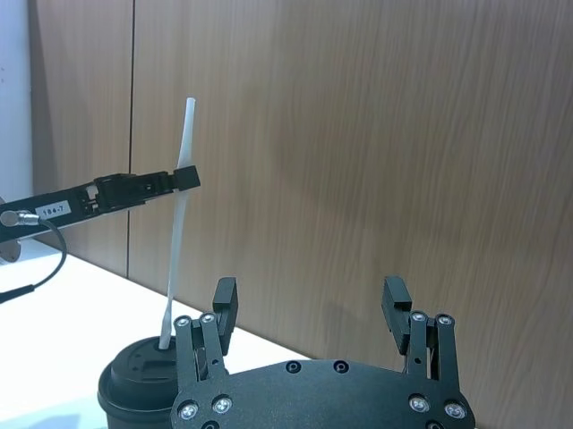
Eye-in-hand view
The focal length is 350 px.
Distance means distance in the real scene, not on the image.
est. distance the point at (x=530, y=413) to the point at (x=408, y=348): 31.1 cm
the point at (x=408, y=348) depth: 14.3 cm
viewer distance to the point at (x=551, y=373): 32.9 cm
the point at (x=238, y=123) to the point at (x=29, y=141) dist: 64.0 cm
